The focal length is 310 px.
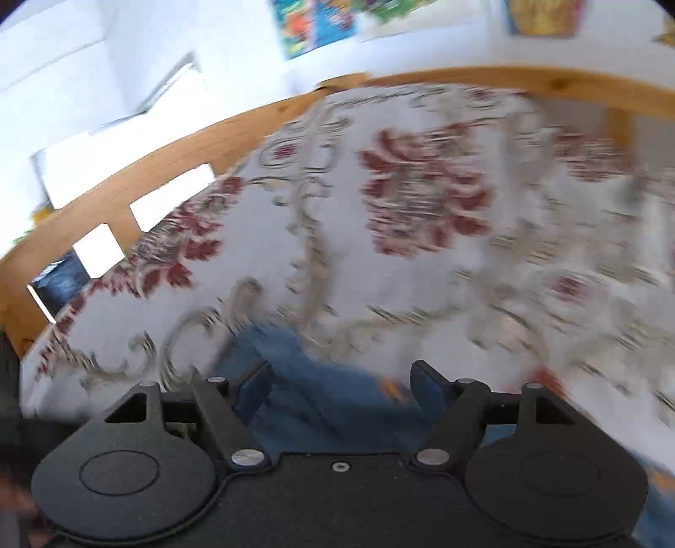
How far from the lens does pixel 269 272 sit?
0.268 metres

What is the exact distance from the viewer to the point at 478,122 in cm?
32.9

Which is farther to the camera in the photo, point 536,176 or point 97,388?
point 536,176

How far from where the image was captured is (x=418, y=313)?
0.894 ft

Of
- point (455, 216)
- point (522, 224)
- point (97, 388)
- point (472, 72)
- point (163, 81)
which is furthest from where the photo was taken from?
point (163, 81)

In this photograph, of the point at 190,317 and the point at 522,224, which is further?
the point at 522,224

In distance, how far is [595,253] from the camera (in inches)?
9.83

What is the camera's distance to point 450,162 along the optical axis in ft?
1.066

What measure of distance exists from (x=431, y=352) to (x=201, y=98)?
4.202 ft

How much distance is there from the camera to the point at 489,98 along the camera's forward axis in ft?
1.120

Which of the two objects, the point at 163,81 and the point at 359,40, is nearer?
the point at 359,40

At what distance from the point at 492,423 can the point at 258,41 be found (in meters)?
1.017

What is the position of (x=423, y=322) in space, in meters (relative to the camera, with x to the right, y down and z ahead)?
(0.070, 0.027, 0.263)

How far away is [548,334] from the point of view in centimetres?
21.2

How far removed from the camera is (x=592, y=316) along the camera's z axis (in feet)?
0.645

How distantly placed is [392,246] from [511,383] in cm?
17.6

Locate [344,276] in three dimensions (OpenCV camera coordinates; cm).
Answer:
(0.2, -1.3, 29.1)

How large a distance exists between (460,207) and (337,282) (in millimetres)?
156

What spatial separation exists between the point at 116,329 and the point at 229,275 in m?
0.118

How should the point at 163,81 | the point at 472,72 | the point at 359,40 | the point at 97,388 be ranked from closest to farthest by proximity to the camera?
the point at 97,388, the point at 472,72, the point at 359,40, the point at 163,81

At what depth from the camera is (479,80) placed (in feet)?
1.337

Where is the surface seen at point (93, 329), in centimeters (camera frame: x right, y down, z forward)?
(-22.3, 3.5, 21.8)

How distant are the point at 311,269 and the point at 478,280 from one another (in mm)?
151
